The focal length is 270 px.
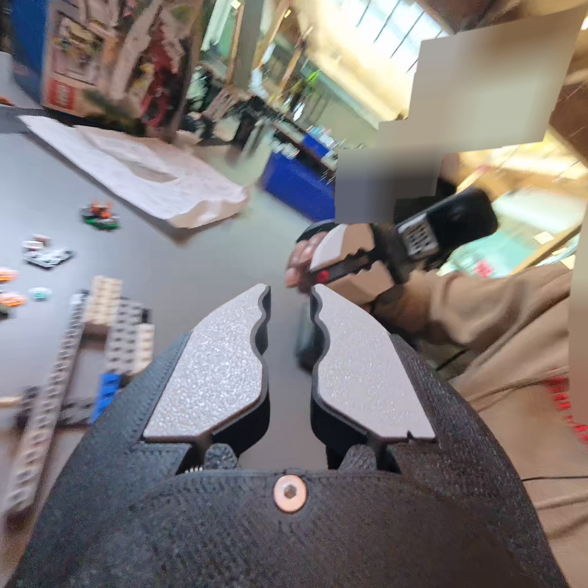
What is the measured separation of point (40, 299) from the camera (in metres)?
0.19

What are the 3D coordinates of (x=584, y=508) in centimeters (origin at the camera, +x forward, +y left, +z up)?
(19.1, -20.8, -15.4)

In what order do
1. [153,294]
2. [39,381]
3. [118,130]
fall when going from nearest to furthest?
[39,381] < [153,294] < [118,130]

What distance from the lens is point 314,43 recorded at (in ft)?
16.35

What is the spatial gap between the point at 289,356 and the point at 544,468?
23.2 centimetres

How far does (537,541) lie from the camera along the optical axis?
0.05 metres

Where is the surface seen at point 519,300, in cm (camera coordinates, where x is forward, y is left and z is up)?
(35.1, -28.7, -1.0)

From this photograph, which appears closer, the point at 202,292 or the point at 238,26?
the point at 202,292

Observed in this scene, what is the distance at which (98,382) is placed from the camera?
16.8cm

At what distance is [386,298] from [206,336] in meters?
0.18

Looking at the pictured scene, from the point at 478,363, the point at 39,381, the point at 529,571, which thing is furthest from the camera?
the point at 478,363

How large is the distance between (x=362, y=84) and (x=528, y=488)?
6.26 m

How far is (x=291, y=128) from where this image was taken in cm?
331.5

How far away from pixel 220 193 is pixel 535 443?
53.8cm

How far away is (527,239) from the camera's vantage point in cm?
440.0

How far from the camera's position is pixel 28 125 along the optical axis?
1.012ft

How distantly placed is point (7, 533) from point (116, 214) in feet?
0.91

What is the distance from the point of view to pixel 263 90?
504.5 centimetres

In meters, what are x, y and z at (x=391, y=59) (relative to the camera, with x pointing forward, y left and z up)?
(4.841, -1.651, 3.943)

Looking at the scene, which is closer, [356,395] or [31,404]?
[356,395]

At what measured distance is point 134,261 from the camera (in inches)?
10.40

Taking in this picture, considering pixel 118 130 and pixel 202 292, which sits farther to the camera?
pixel 118 130
